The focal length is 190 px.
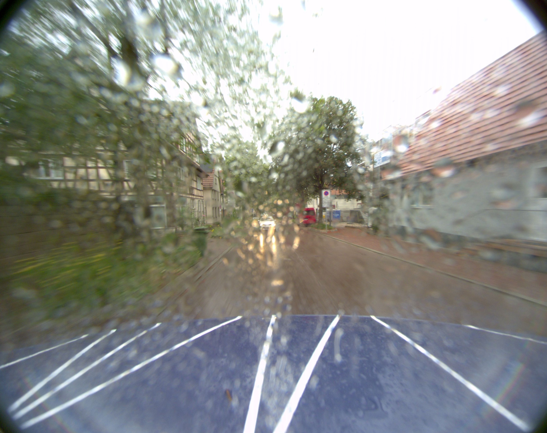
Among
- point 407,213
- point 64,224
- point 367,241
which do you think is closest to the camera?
point 64,224

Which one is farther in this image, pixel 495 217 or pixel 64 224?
pixel 495 217

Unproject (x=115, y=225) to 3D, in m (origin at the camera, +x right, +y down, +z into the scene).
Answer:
(-5.42, 0.22, 6.53)

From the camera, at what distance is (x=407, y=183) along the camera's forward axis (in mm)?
9287

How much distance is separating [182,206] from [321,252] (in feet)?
38.0

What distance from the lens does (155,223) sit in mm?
12815

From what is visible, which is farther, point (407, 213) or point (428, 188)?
point (407, 213)

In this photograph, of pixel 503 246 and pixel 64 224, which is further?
pixel 64 224

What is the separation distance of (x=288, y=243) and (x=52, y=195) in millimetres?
9485

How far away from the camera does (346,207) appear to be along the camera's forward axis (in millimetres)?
36937

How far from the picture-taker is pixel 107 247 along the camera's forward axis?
6.48 meters

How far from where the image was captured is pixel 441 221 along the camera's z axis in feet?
24.2

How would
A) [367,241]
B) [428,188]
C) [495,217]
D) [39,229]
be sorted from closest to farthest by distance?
[39,229]
[495,217]
[428,188]
[367,241]

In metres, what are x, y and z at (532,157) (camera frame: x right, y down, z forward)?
(6.35, -1.49, 4.73)

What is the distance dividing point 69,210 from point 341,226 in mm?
23601

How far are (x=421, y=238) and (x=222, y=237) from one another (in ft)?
36.8

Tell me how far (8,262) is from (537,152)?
12156mm

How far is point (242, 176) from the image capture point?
24640 millimetres

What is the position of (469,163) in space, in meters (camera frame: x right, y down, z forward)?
(6.07, -1.70, 5.97)

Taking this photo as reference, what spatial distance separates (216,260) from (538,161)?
9429 mm

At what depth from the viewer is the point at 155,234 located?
41.7 feet

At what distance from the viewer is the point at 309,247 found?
961cm

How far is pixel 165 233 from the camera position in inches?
532
